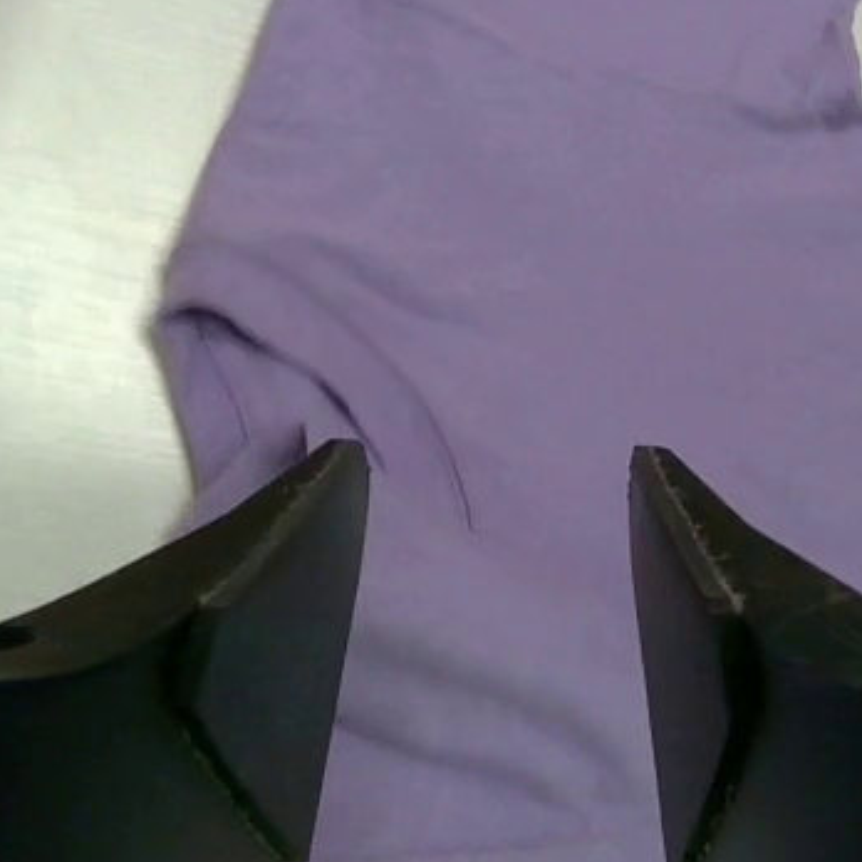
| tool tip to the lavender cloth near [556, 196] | 7.9 inches |
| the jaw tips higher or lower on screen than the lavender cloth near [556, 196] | lower |
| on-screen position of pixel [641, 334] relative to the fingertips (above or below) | above |
